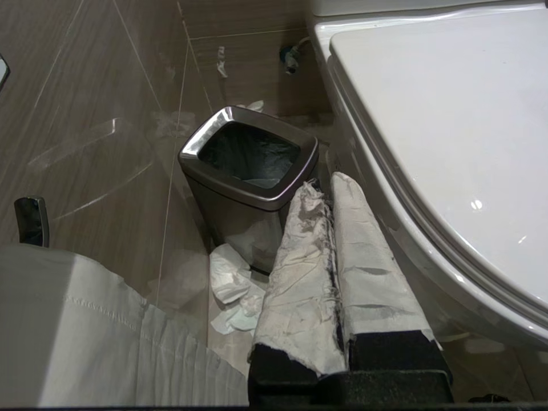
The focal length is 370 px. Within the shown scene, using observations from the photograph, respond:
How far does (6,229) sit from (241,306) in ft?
1.802

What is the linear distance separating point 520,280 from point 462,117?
0.677 feet

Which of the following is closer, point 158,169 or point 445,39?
point 445,39

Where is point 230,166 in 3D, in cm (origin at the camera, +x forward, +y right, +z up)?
(76.5, -8.8, 7.8)

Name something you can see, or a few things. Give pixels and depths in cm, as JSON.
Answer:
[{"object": "waste bin", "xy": [250, 172], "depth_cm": 78.5}]

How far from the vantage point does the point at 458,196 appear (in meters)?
0.379

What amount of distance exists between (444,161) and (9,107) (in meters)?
0.404

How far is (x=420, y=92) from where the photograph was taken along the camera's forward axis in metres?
0.469

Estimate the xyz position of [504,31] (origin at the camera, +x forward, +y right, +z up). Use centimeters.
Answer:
(52.6, 33.5, 25.2)

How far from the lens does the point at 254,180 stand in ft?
2.619

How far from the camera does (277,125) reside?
2.271ft

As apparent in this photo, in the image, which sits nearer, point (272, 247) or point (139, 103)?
point (139, 103)

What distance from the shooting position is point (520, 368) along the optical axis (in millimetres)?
670

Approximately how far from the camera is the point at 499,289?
33.9 centimetres

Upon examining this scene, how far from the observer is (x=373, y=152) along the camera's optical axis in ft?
1.494

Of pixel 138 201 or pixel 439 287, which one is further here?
pixel 138 201

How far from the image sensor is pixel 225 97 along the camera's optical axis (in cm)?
106.5

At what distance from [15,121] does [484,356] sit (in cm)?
79.7
